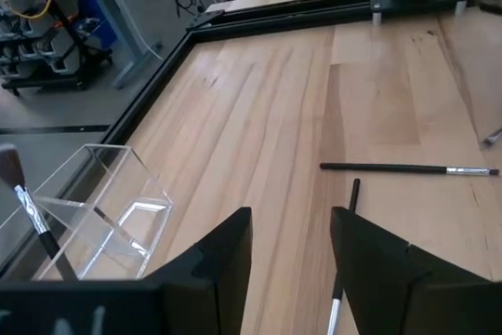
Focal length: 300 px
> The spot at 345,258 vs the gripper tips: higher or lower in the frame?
lower
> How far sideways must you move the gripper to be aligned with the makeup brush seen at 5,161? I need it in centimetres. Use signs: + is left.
+19.9
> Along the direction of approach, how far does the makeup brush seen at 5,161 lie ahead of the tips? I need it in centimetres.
10.7
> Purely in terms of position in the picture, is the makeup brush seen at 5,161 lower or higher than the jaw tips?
higher
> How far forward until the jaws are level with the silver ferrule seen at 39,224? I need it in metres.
0.093
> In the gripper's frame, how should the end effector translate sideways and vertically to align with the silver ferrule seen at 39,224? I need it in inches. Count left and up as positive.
[+6.9, -2.2]
